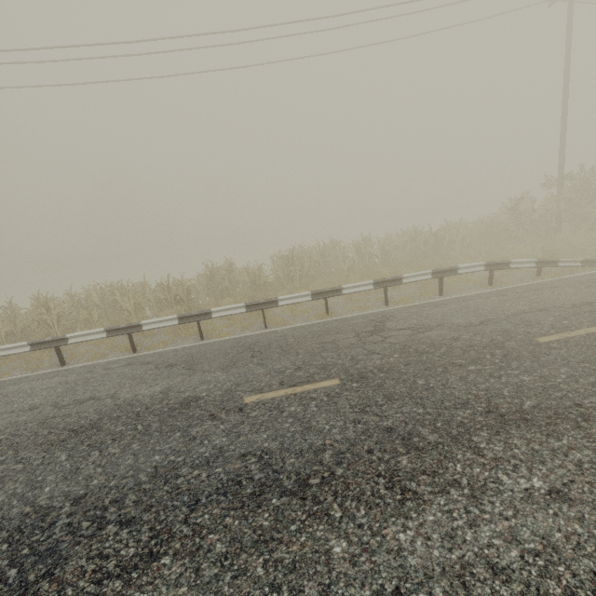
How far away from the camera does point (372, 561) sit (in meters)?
2.75

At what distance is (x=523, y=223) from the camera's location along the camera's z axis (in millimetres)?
16094

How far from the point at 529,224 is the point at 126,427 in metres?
21.5

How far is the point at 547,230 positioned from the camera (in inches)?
635

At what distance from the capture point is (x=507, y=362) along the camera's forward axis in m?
5.36

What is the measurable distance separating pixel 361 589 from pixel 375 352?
4.23 m

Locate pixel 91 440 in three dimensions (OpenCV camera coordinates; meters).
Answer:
(-3.38, 2.33, 4.89)

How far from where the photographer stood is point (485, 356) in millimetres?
5652

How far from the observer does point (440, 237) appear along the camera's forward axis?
16.3 meters

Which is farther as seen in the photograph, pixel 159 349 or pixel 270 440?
pixel 159 349

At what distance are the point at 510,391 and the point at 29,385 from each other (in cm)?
1042

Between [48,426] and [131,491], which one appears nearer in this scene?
[131,491]

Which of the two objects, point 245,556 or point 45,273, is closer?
point 245,556

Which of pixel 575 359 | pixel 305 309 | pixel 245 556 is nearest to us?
pixel 245 556

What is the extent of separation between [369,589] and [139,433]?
397 centimetres

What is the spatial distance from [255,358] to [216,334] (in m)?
2.76

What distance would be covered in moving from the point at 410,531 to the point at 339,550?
2.38 feet

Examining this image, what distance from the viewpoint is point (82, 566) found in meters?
3.03

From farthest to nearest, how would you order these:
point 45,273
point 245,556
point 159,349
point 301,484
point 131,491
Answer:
point 45,273, point 159,349, point 131,491, point 301,484, point 245,556

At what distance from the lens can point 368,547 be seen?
2.86m

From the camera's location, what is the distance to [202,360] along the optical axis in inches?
289

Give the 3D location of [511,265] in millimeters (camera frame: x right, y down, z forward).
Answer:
(7301, -1097, 10180)
